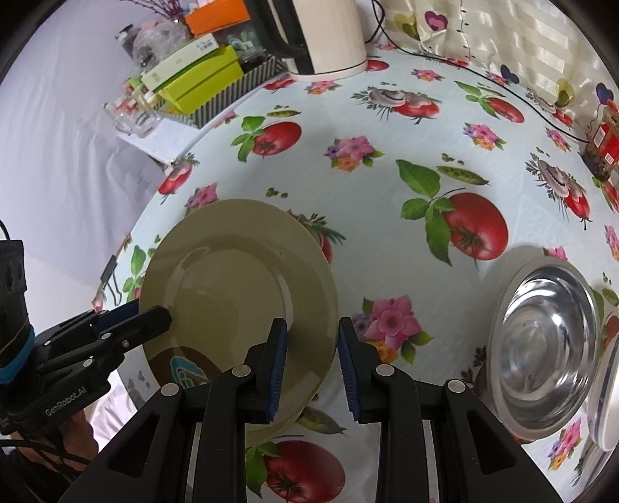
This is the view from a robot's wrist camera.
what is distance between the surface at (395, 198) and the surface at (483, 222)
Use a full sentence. A string stretched from the surface at (395, 198) to the surface at (483, 222) would measure 85 millimeters.
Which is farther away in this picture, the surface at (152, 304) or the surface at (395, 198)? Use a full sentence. As for the surface at (152, 304) and the surface at (395, 198), the farther away is the surface at (395, 198).
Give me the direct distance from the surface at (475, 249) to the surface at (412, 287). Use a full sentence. Measured point to point, the surface at (475, 249) and the surface at (412, 287) are 66 millimeters apart.
